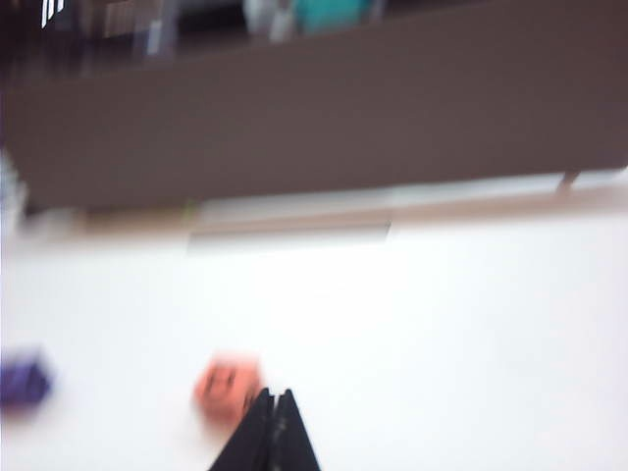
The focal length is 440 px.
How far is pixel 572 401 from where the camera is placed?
0.415 metres

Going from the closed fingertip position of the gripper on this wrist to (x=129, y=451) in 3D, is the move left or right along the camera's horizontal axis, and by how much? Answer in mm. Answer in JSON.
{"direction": "left", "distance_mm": 181}

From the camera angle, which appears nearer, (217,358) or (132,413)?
(132,413)

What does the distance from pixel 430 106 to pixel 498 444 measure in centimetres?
52.6

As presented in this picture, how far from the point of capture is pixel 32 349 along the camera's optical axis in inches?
24.61

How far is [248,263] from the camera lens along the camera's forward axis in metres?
0.743

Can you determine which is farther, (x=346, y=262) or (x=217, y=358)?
(x=346, y=262)

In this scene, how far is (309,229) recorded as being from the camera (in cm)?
81.5

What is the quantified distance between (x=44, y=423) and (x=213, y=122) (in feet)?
1.756

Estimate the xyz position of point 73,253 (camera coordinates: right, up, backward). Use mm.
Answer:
(-489, -39, -891)

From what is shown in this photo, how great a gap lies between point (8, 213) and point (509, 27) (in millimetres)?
1243

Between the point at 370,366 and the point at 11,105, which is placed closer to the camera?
the point at 370,366

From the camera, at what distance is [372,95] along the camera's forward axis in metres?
0.745

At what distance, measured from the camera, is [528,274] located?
593mm

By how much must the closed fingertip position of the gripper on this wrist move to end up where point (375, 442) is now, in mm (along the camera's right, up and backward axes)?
(60, -154, -315)

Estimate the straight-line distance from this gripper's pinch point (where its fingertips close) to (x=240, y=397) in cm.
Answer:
35.1

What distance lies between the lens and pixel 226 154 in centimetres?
84.7

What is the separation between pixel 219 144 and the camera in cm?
83.8

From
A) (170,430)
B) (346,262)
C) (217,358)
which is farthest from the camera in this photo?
(346,262)

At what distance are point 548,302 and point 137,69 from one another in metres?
0.745

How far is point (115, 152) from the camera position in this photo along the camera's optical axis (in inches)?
34.79

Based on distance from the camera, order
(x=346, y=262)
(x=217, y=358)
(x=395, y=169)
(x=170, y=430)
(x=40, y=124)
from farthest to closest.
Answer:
1. (x=40, y=124)
2. (x=395, y=169)
3. (x=346, y=262)
4. (x=217, y=358)
5. (x=170, y=430)

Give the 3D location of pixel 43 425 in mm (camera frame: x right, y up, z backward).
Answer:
(-306, -212, -494)

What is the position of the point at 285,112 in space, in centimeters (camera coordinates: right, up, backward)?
(-6.1, 21.4, -78.3)

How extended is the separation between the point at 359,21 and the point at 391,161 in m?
0.236

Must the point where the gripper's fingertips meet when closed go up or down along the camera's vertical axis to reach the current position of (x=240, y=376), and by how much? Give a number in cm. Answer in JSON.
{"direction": "down", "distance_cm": 10.4}

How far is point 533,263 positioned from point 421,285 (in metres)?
0.156
